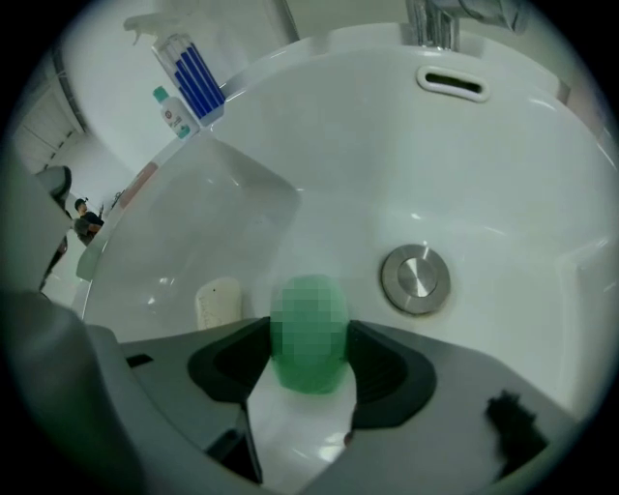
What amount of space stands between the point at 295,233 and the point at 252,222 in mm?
65

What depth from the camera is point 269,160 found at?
0.16 meters

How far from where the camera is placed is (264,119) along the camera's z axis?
0.12 metres

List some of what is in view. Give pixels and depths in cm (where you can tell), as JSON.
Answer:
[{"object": "drain", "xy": [416, 277], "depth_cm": 11.1}, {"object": "cream bar", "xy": [219, 303]}]

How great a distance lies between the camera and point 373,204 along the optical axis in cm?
14.5

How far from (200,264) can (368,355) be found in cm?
21.9

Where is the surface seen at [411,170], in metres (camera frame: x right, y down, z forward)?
(0.087, -0.068, 0.103)

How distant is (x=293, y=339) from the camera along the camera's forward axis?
0.270 ft

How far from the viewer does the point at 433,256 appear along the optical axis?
0.366 ft

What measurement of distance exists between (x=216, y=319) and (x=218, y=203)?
0.17 metres

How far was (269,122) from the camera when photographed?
0.12 m

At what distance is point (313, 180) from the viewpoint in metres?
0.16

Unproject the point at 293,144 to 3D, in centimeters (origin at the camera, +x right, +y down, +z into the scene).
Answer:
(-1.9, -11.1, 13.6)

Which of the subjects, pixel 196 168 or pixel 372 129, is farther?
pixel 196 168

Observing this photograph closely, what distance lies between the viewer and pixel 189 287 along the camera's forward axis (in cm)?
16.3

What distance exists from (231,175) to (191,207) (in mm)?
76

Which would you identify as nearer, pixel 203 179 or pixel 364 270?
pixel 364 270

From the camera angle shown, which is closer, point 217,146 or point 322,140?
point 322,140
